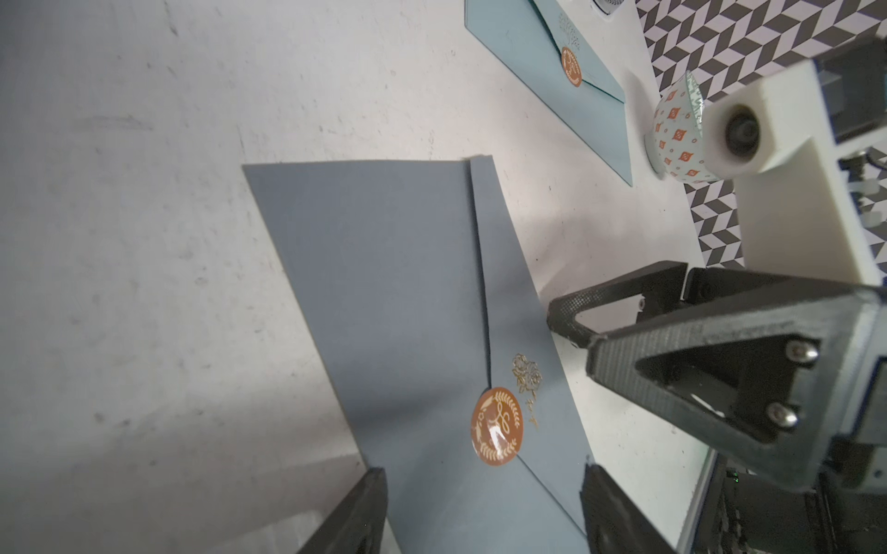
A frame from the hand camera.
1. If the robot moves its gripper to the left, does the gripper head away from the envelope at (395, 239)? (Y/N)
N
2. is the gripper more than 4cm off target relative to the round orange seal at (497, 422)? (Y/N)
N
3. To get the round orange seal onto the envelope, is the required image direction down or up?
Up
